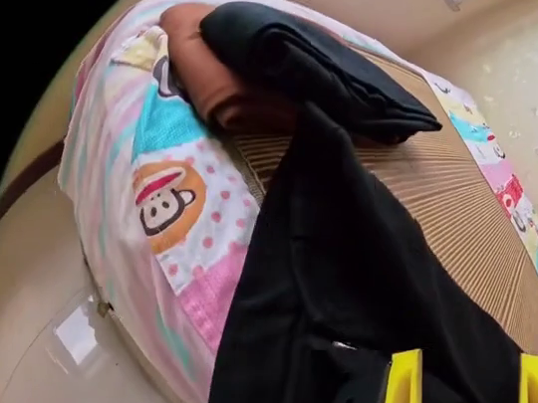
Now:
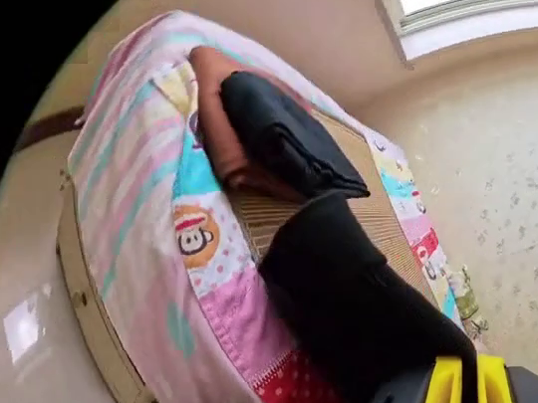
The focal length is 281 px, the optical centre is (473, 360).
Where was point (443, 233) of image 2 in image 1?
[527, 179]
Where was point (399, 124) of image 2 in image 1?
[459, 67]
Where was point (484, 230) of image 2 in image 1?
out of view
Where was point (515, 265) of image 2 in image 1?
out of view
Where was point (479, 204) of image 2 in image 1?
out of view
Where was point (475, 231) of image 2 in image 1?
out of view
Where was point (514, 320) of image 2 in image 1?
out of view
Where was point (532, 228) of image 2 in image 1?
out of view
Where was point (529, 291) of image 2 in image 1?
out of view
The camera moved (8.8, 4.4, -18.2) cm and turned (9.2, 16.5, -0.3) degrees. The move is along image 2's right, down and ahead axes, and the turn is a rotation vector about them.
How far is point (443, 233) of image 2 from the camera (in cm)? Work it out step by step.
Same point in image 1: (527, 179)
Lens distortion: too large to triangulate
Depth ~ 213.8 cm
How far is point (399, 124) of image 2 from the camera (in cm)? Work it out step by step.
Same point in image 1: (459, 67)
Lens distortion: too large to triangulate
Depth ~ 170.2 cm
